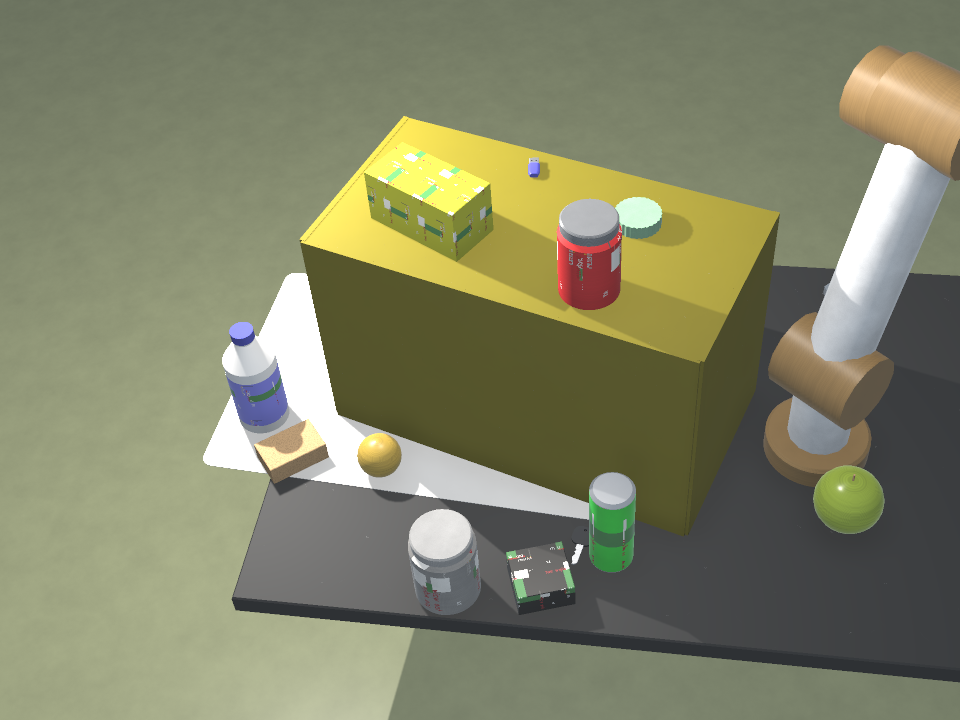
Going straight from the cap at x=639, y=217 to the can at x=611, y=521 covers 0.35 m.
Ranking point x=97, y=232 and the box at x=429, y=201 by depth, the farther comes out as point x=97, y=232.
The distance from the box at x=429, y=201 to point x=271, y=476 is 0.45 m.
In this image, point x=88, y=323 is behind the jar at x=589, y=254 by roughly 1.54 m.
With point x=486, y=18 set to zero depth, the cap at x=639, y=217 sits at -2.12 m.
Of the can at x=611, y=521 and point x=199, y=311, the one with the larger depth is point x=199, y=311.
